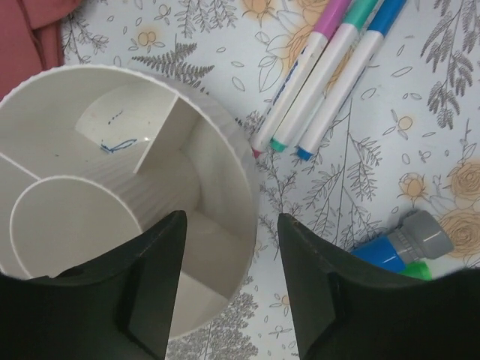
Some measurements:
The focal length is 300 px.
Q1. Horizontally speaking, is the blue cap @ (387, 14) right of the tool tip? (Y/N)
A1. Y

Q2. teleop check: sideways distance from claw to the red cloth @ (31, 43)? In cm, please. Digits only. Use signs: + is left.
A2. +14.1

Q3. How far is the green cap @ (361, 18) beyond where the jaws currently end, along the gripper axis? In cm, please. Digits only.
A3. 11.5

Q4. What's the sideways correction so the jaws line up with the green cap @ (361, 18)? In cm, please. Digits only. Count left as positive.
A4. -8.0

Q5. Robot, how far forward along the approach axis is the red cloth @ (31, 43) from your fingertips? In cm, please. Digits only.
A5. 12.2

